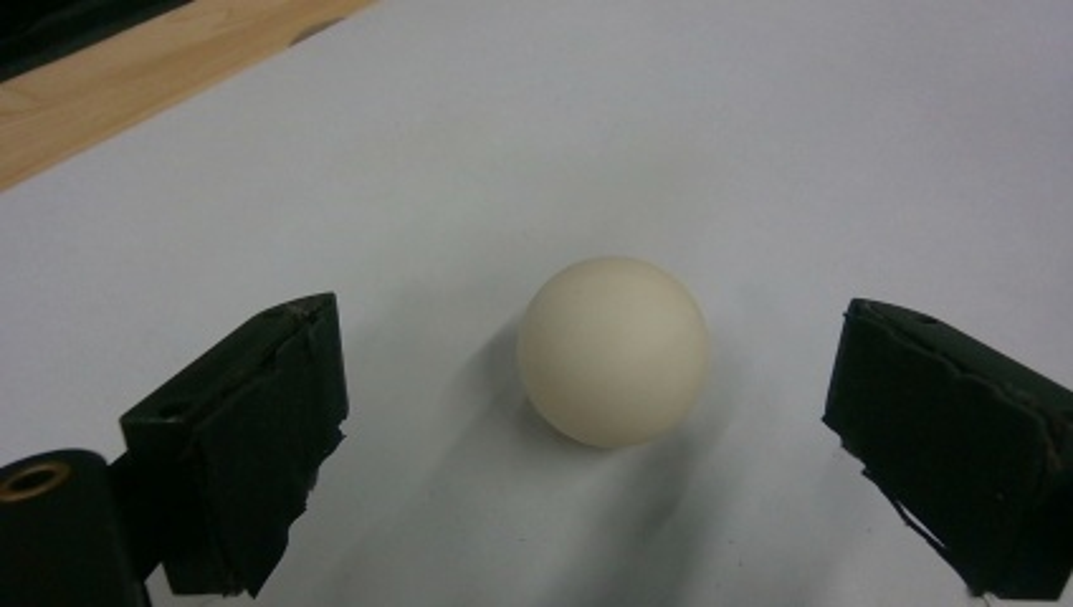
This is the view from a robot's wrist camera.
Operator: Depth of the white ball at <613, 332> from the viewer, in cm?
Robot: roughly 10.1 cm
Operator: How much is the width of the white ball at <613, 332>, in cm?
Robot: roughly 3.8 cm
